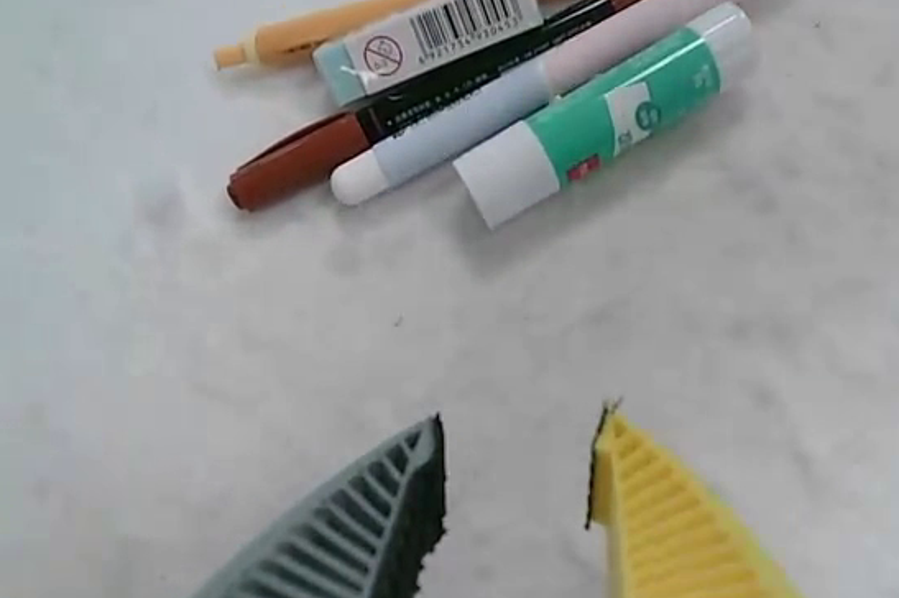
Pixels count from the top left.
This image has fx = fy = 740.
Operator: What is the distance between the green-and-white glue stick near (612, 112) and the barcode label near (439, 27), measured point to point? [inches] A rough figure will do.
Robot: 2 in
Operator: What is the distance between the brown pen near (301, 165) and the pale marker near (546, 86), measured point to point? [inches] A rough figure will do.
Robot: 3 in
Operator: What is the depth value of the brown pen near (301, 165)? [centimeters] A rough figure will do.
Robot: The brown pen near (301, 165) sits about 21 cm away.
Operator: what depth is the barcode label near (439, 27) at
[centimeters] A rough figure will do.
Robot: Close to 21 cm.
